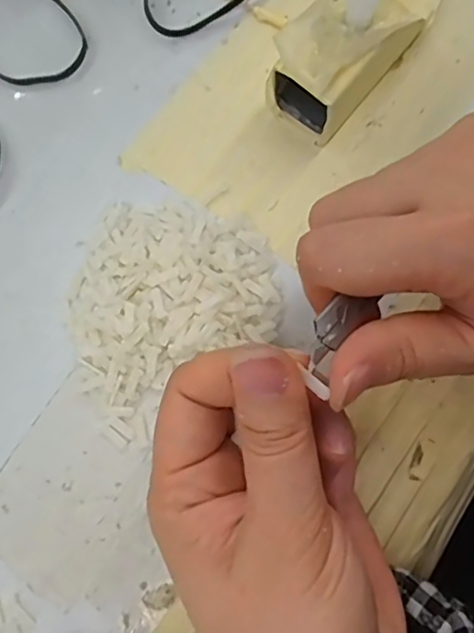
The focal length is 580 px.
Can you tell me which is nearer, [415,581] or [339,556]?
[339,556]

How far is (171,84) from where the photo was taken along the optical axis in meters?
0.273

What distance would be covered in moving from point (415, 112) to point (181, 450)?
188 millimetres

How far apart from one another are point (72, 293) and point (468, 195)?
0.164 m

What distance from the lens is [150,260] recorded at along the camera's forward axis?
243 mm

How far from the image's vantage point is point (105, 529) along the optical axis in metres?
0.230

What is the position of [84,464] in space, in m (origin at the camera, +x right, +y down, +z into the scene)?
(-0.061, 0.059, 0.236)

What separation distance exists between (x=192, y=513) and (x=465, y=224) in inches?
4.42

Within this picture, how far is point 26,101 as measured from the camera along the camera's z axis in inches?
10.78

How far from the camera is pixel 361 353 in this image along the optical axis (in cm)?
15.7

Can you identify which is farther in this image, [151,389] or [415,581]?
[151,389]

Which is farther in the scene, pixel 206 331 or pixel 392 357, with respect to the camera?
pixel 206 331

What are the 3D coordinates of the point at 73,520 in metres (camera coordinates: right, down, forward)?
(-0.064, 0.079, 0.232)

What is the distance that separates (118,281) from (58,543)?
0.105 metres

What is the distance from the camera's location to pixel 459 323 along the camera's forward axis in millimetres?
170

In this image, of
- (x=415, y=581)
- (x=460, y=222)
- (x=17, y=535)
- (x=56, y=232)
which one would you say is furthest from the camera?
(x=56, y=232)

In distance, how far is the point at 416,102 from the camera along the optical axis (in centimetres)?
26.5

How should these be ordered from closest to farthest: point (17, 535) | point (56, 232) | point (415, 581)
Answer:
1. point (415, 581)
2. point (17, 535)
3. point (56, 232)

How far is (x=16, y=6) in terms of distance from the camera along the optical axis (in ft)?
0.932

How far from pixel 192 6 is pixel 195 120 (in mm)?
61

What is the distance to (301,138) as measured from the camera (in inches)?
10.34

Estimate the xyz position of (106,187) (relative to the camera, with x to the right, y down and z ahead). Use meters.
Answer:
(-0.058, -0.058, 0.262)

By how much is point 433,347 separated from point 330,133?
5.12 inches
